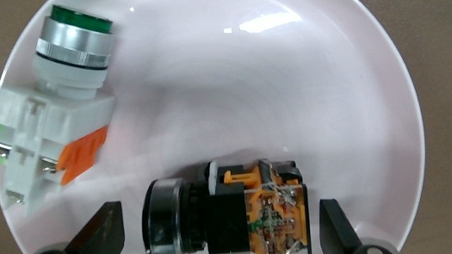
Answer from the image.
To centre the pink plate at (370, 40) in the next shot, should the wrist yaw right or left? Right.
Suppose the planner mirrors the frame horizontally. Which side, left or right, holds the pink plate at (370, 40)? Left.
